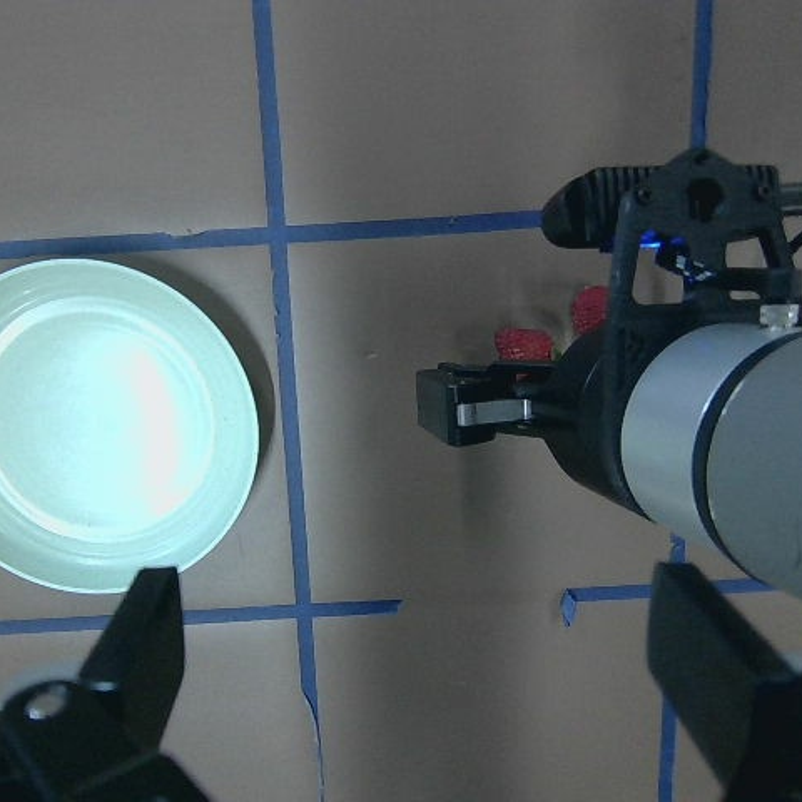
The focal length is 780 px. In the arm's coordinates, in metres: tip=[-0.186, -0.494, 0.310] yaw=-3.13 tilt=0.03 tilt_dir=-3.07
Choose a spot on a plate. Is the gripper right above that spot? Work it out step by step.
Plate: pixel (86, 425)
Going straight down, the gripper lands at: (373, 356)
Offset right in the picture ≈ -0.173 m
Offset up in the picture ≈ -0.038 m
Picture right, in the arm's axes = (cos(yaw), sin(yaw)) = (cos(-3.13), sin(-3.13)) = (-1.000, -0.012)
Picture up, in the arm's axes = (-sin(yaw), cos(yaw)) = (0.012, -1.000)
Move = offset right · picture right + offset up · picture up = -0.173 · (-1.000, -0.012) + (-0.038) · (0.012, -1.000) = (0.173, 0.040) m
Goal = tip + move = (-0.186, -0.494) + (0.173, 0.040) = (-0.013, -0.454) m
Distance to move = √(0.173² + 0.040²) = 0.178 m
Lined up (within 0.02 m)? 0.178 ≥ 0.02, so no
